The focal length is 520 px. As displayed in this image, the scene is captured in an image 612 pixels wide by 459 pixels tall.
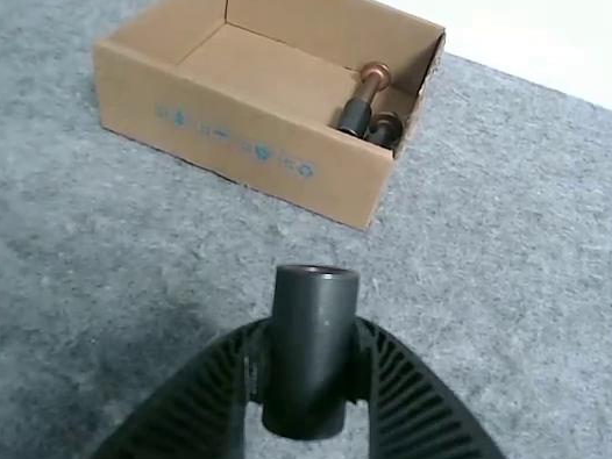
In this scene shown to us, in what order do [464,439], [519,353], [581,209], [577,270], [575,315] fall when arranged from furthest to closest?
[581,209]
[577,270]
[575,315]
[519,353]
[464,439]

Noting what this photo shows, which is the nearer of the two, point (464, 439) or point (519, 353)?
point (464, 439)

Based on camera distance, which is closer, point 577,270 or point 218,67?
point 577,270

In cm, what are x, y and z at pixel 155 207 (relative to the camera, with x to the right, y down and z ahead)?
(-7.2, -1.1, 25.7)

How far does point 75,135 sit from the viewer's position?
0.927 feet

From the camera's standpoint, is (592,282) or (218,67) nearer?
(592,282)

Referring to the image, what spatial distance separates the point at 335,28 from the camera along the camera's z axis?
1.178 feet

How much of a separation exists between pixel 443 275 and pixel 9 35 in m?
0.295

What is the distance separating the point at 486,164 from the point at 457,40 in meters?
0.143

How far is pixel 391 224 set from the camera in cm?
27.9

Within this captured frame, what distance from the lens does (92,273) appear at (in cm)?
22.6

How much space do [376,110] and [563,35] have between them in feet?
0.570

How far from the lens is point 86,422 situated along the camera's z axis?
185 millimetres

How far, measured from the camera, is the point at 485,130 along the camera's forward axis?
1.179 ft

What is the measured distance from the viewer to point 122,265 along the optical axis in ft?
0.759

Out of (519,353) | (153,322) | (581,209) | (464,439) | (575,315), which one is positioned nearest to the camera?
(464,439)

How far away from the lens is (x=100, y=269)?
0.229 m

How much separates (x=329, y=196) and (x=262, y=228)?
37mm

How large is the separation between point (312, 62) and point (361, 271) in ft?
0.604

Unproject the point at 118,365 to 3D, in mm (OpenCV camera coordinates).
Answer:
(-70, 51, 201)

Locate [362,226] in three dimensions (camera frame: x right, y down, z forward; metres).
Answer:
(0.029, -0.002, 0.268)

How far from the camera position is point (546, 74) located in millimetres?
416

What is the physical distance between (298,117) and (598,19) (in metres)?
0.279
